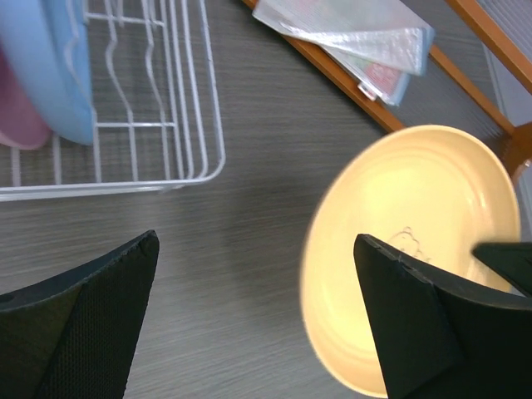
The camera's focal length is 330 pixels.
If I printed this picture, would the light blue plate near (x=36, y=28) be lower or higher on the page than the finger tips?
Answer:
Higher.
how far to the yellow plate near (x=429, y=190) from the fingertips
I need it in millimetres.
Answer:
168mm.
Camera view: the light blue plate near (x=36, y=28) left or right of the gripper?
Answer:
Left.
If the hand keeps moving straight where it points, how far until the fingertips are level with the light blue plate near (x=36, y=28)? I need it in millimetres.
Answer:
74mm.
